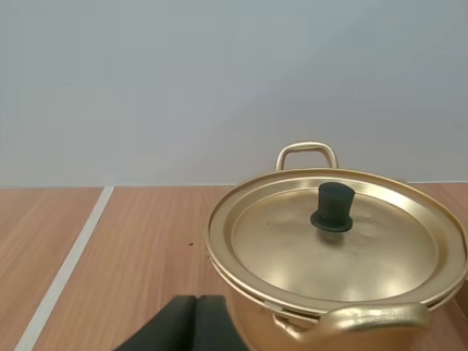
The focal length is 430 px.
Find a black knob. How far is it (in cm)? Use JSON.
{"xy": [331, 218], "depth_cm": 27.2}
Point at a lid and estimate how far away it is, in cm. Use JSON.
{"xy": [283, 241], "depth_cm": 27.0}
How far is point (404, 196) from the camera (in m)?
0.314
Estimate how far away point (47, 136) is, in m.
0.461
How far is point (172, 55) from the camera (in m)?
0.415
